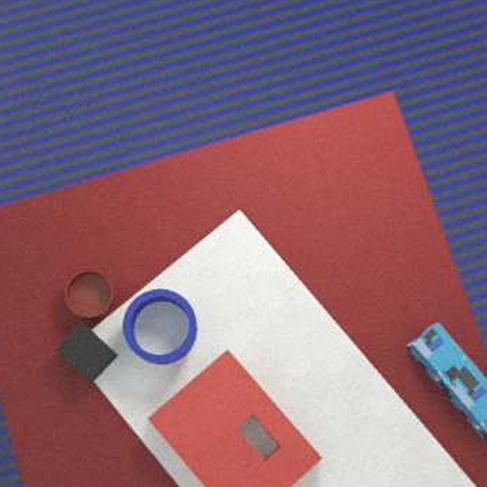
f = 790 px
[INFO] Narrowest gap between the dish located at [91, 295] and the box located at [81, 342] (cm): 0.7
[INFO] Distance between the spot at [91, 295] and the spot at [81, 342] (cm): 7.0
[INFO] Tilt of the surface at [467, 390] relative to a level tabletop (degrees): 0
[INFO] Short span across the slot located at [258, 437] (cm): 2.7
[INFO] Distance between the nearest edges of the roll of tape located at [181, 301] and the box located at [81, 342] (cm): 2.0
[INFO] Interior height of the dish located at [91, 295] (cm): 2.0
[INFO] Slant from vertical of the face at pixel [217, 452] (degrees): 90
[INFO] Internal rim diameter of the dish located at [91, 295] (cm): 6.1
